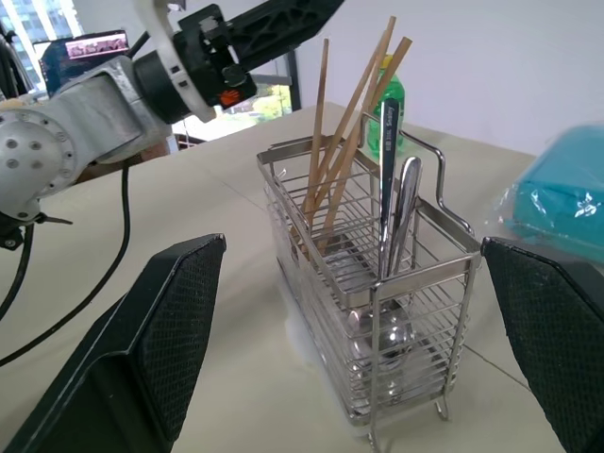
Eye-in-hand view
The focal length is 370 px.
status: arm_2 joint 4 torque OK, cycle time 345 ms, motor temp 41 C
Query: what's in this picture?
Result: A wire utensil basket stands on a light tabletop between two black gripper fingers, with part of a robot arm at the upper left.
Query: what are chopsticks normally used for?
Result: They're used for picking up and eating food.
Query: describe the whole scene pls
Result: A metal rack holding utensils sits on a pale table, with the camera's own dark gripper fingers on either side. Another robot arm with a dangling black cable reaches in from the left. A bright window is in the background, and something blue in clear plastic is on the right.
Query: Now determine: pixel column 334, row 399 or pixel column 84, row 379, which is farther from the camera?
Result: Pixel column 334, row 399.
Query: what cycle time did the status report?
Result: The reported cycle time is 345 ms.
